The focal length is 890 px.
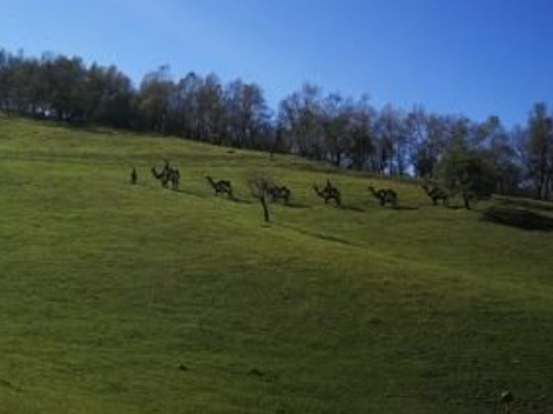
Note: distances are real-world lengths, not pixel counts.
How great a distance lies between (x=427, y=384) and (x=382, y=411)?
17.3 ft

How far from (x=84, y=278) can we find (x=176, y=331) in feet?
35.4

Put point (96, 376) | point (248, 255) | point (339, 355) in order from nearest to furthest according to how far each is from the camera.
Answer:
point (96, 376) → point (339, 355) → point (248, 255)

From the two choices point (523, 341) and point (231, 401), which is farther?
point (523, 341)

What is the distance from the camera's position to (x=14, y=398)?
3039 centimetres

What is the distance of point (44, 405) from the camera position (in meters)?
30.4

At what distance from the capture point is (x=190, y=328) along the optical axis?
4928 cm

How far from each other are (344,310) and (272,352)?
907 cm

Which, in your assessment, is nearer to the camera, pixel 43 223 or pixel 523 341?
pixel 523 341

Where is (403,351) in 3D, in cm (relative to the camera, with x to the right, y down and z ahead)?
(686, 786, 4982)

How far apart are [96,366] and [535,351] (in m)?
25.5

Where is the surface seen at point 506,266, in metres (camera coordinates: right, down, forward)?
(19.44, 4.98, 78.01)

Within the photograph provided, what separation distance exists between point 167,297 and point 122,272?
19.2ft

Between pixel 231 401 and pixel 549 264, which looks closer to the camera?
pixel 231 401

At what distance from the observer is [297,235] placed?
77.0 meters

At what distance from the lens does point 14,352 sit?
4011 cm

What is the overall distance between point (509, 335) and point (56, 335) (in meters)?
26.4

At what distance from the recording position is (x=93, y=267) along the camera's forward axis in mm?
59282

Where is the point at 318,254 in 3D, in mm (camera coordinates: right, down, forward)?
(3123, 3561, 68355)

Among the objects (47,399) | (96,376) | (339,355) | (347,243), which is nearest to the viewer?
(47,399)

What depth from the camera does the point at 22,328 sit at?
4493cm

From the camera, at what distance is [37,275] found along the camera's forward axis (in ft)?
183

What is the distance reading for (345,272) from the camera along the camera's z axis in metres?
63.0
